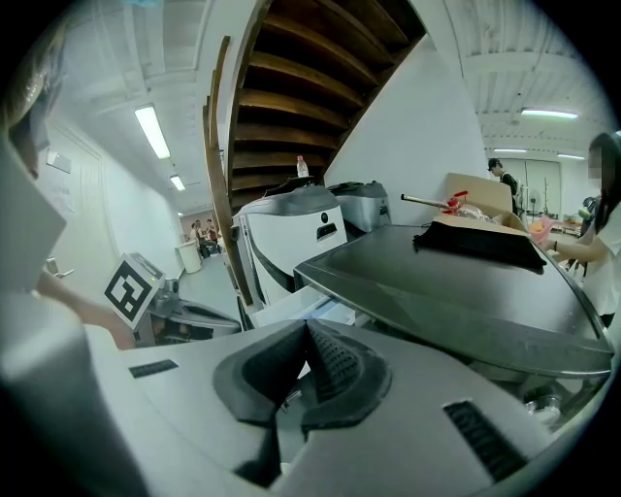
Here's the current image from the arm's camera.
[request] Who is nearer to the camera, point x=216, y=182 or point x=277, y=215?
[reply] Point x=277, y=215, by the look of it.
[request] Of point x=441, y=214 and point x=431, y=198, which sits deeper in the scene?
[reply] Point x=431, y=198 is deeper.
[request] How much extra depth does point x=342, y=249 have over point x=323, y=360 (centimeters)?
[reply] About 34.0cm.
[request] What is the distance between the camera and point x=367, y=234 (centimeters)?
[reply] The camera is 53.7cm from point x=367, y=234.
